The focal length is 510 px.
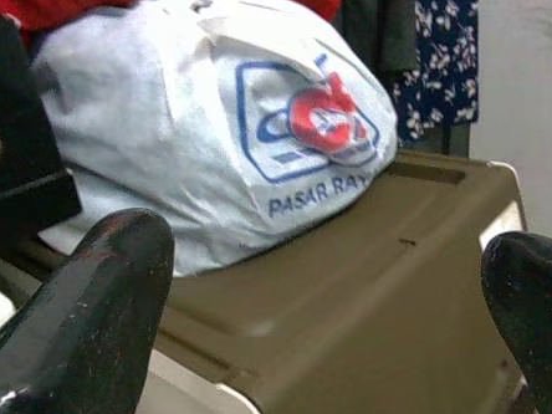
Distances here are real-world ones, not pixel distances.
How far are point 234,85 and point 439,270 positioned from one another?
0.677ft

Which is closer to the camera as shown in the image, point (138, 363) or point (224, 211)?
point (138, 363)

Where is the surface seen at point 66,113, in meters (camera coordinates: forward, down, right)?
(0.407, -0.074, -0.166)

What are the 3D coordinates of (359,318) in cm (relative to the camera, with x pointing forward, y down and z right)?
(30.4, 6.8, 5.1)

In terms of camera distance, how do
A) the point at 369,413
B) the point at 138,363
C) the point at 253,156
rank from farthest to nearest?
1. the point at 253,156
2. the point at 369,413
3. the point at 138,363

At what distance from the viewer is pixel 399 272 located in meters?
0.341

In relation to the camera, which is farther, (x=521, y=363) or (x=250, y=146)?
(x=250, y=146)

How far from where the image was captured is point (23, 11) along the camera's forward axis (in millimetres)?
391

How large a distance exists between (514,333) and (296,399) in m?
0.192

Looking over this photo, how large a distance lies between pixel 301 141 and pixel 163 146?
0.113 m

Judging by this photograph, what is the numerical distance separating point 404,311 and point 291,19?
0.257 metres

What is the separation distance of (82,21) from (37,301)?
1.340 feet

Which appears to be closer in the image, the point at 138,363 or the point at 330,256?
the point at 138,363

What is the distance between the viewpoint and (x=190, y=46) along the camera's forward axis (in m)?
0.381

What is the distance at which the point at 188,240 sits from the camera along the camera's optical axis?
383 mm

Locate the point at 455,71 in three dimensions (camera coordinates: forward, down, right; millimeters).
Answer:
(1187, -324, 428)

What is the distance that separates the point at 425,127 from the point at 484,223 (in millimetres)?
925

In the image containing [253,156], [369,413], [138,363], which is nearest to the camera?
[138,363]

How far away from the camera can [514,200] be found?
1.579 feet

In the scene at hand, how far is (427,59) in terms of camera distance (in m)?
1.152

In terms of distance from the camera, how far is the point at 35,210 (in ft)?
1.016

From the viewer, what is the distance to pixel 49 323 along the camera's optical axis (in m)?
0.063

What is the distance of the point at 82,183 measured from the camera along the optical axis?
404 millimetres
